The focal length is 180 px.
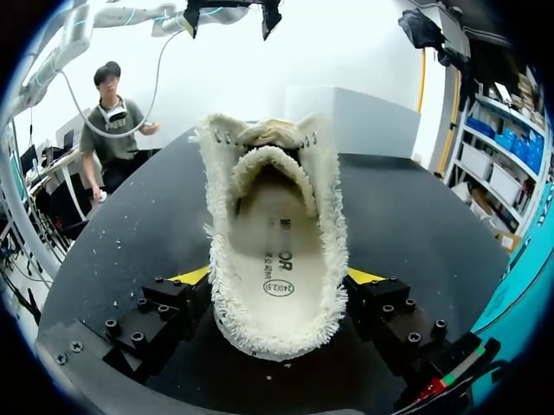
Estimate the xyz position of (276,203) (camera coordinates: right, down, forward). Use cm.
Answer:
(-0.1, -0.2, 15.0)

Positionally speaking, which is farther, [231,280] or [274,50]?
[274,50]

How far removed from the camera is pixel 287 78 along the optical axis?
4.104 ft

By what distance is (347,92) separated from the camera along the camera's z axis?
0.290 m

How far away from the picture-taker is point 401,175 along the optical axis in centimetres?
30.2

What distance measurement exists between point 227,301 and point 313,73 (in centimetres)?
168.6

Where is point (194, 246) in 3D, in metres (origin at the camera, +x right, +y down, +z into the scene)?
(-0.073, 0.036, 0.145)

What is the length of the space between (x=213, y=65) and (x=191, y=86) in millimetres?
247

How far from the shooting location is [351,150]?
1.216 feet

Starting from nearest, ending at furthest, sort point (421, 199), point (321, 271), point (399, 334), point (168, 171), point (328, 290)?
point (399, 334)
point (328, 290)
point (321, 271)
point (421, 199)
point (168, 171)

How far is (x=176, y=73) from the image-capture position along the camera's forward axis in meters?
1.042

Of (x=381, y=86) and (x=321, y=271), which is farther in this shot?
(x=381, y=86)

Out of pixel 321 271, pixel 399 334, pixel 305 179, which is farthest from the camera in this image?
pixel 305 179

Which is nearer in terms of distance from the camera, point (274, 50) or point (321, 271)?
point (321, 271)

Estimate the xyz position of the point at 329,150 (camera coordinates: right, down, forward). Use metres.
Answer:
(0.032, -0.035, 0.107)

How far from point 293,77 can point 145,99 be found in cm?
131.4

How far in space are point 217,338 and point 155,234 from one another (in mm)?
120

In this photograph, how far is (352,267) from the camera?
0.135 m

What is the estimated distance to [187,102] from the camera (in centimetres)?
122.2

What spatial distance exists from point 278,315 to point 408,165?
45.3cm

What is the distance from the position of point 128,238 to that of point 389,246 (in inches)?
10.47

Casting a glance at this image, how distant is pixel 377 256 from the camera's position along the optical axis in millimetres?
144

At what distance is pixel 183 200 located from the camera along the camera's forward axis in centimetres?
20.3
